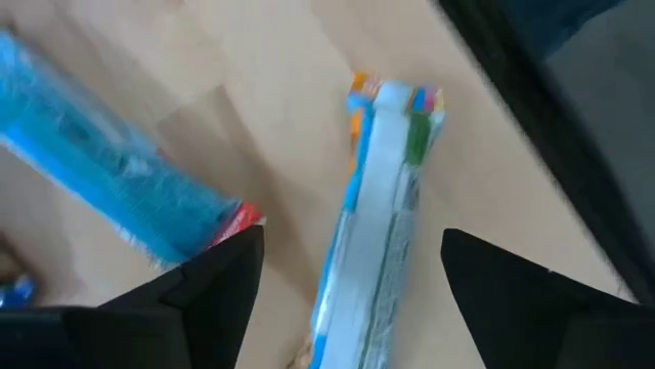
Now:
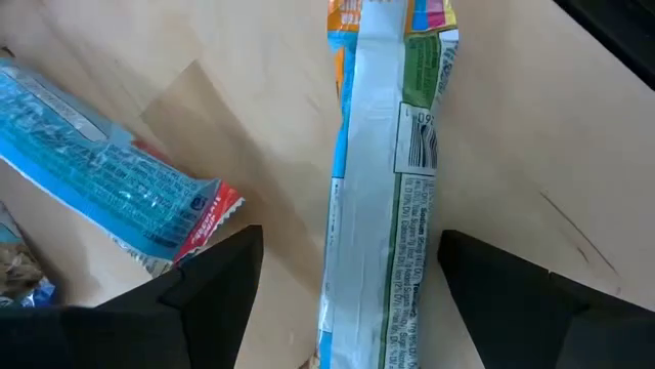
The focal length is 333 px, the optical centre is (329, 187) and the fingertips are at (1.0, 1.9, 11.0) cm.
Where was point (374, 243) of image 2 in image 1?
[370, 265]
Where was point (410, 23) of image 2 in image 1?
[412, 103]
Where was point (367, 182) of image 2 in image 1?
[371, 218]
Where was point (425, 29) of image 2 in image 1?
[422, 111]
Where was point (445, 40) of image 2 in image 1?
[434, 122]
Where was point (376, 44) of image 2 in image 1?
[387, 118]
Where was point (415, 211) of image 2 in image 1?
[401, 243]
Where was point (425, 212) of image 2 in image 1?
[407, 244]
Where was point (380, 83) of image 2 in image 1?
[389, 145]
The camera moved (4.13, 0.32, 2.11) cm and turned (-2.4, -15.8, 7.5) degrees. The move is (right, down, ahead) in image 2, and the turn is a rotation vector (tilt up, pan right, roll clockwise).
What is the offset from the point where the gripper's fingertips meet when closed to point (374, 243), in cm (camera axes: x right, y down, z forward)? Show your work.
Same point in image 1: (370, 265)
Lens distortion: small
Corrected for the turn = (370, 265) rotated by (2.4, 15.8, -7.5) degrees = (478, 243)
Parallax in x = 478 − 374 = 104 px
Pixels from centre = 478 − 329 = 149 px
Depth = (focal length × move right − pixels from centre × move ahead) / parallax = (333 × 4.13 − 149 × 2.11) / 104 = (1375.29 − 314.39) / 104 = 1060.9 / 104 = 10.2 cm
Right of the camera = (x − centre x) × depth / focal length = (374 − 329) × 10.2 / 333 = 1.4 cm
Down from the camera = (y − centre y) × depth / focal length = (243 − 187) × 10.2 / 333 = 1.7 cm
Offset = (right, down, depth) − fingertips = (1.4, 1.7, 10.2) − (1.0, 1.9, 11.0) = (0.4, -0.2, -0.8) cm
Between the fingers? yes
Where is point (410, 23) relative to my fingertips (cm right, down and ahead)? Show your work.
Same point in image 1: (412, 103)
Lens distortion: small
Corrected for the turn = (412, 103) rotated by (2.4, 15.8, -7.5) degrees = (506, 59)
Parallax in x = 506 − 410 = 96 px
Pixels from centre = 506 − 329 = 177 px
Depth = (focal length × move right − pixels from centre × move ahead) / parallax = (333 × 4.13 − 177 × 2.11) / 96 = (1375.29 − 373.47) / 96 = 1001.82 / 96 = 10.4 cm
Right of the camera = (x − centre x) × depth / focal length = (410 − 329) × 10.4 / 333 = 2.5 cm
Down from the camera = (y − centre y) × depth / focal length = (23 − 187) × 10.4 / 333 = -5.1 cm
Offset = (right, down, depth) − fingertips = (2.5, -5.1, 10.4) − (1.0, 1.9, 11.0) = (1.5, -7.0, -0.6) cm
Between the fingers? no
